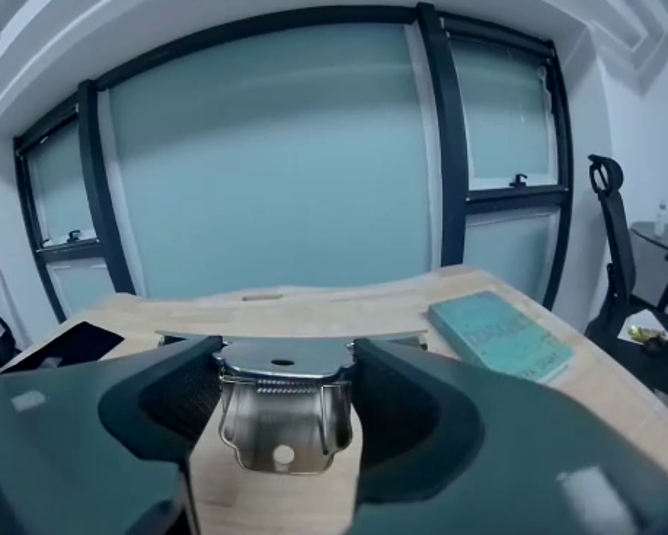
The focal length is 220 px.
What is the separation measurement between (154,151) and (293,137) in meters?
0.634

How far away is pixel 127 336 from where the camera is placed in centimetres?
40.5

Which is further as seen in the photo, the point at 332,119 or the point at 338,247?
the point at 338,247

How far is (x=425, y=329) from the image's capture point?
453 mm

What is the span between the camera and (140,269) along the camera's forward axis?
88.3 centimetres

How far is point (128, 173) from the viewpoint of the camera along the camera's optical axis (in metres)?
0.687

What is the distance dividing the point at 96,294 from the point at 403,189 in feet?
5.921

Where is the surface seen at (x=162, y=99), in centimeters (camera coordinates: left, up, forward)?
(71.7, 71.4, 58.8)

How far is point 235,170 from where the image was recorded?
2.531 feet

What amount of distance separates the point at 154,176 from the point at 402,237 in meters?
1.155

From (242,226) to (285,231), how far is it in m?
0.191

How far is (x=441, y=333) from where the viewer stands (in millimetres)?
429

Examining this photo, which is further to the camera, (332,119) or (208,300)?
(332,119)

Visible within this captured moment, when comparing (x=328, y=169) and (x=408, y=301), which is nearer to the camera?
(x=408, y=301)

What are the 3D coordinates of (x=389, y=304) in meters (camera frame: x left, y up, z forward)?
(-0.136, -0.092, 0.549)

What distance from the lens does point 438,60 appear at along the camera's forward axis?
624 millimetres

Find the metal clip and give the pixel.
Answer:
(280, 417)

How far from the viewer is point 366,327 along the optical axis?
47.5cm
